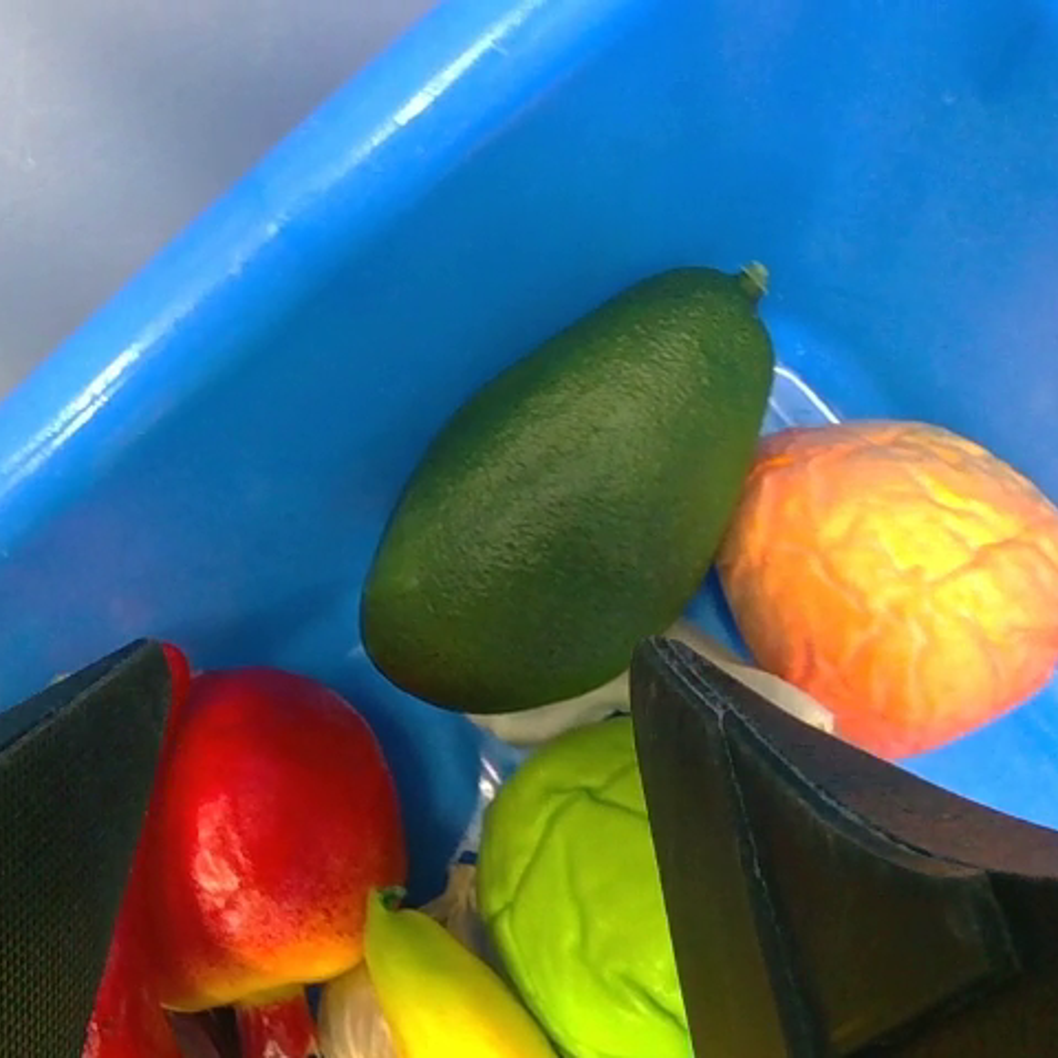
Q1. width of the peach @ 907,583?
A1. Roughly 0.061 meters

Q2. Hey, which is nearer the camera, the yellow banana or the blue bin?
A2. The blue bin

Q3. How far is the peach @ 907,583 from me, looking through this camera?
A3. Roughly 0.158 meters

